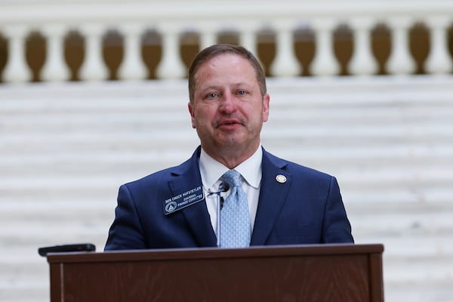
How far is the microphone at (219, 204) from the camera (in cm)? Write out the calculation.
Edges: (226, 183), (217, 247)
Real size across the line of sight ≈ 18.8 cm
Size in pixels = sqrt((226 - 217)^2 + (247 - 183)^2) = 65 px
Focal length ≈ 2160 px
Depth = focal length * real size / size in pixels = 2160 * 18.8 / 65 = 624.7 cm
